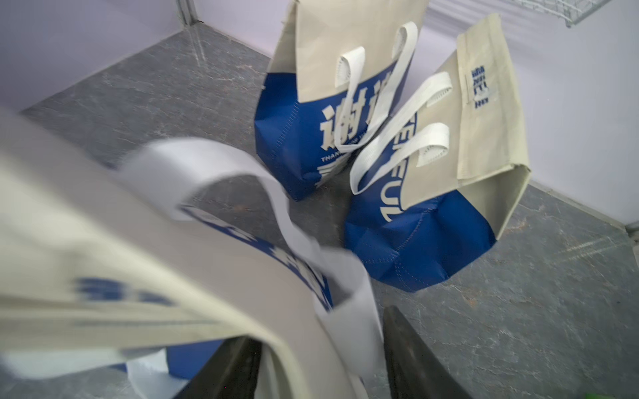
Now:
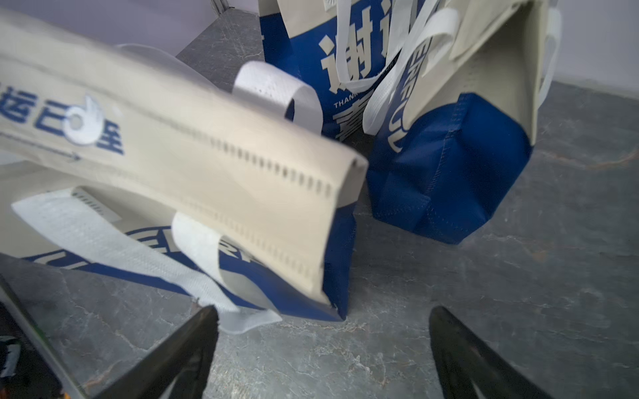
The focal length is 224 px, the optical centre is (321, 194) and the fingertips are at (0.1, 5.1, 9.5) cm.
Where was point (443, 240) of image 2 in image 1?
[404, 288]
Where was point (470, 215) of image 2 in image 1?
[433, 273]
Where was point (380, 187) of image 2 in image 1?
[357, 238]
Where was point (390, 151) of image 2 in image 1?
[380, 218]
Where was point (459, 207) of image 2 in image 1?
[425, 266]
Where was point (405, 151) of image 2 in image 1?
[393, 221]
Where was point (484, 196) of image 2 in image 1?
[449, 263]
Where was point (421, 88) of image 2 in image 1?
[419, 181]
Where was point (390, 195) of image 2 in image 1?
[365, 247]
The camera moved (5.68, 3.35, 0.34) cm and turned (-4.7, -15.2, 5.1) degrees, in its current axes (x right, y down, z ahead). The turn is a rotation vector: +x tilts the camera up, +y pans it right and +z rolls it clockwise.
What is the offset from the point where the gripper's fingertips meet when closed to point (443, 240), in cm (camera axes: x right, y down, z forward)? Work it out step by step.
Match in image 1: (404, 288)
Lens distortion: small
Corrected for the turn = (404, 288) rotated by (4.7, 15.2, -5.1) degrees = (485, 268)
Shift in x = 485 - 443 = 42 px
Pixels from centre = 485 - 321 = 164 px
Depth = (focal length * move right - pixels from centre * move ahead) / shift = (224 * 5.68 - 164 * 0.34) / 42 = (1272.32 - 55.76) / 42 = 1216.56 / 42 = 29.0 cm
Right of the camera: about 15.9 cm
Down from the camera: about 5.6 cm
Offset = (right, down, depth) - fingertips = (15.9, 5.6, 29.0) - (0.1, 5.1, 9.5) = (15.8, 0.5, 19.5) cm
Between the fingers? no
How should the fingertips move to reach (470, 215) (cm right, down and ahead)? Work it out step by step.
Match in image 1: (433, 273)
Lens distortion: small
Corrected for the turn = (433, 273) rotated by (4.7, 15.2, -5.1) degrees = (524, 251)
Shift in x = 524 - 470 = 54 px
Pixels from centre = 524 - 321 = 203 px
Depth = (focal length * move right - pixels from centre * move ahead) / shift = (224 * 5.68 - 203 * 0.34) / 54 = (1272.32 - 69.02) / 54 = 1203.3 / 54 = 22.3 cm
Right of the camera = (x - centre x) * depth / focal length = (470 - 321) * 22.3 / 224 = 14.8 cm
Down from the camera = (y - centre y) * depth / focal length = (215 - 194) * 22.3 / 224 = 2.1 cm
Offset = (right, down, depth) - fingertips = (14.8, 2.1, 22.3) - (0.1, 5.1, 9.5) = (14.7, -3.0, 12.8) cm
Between the fingers? no
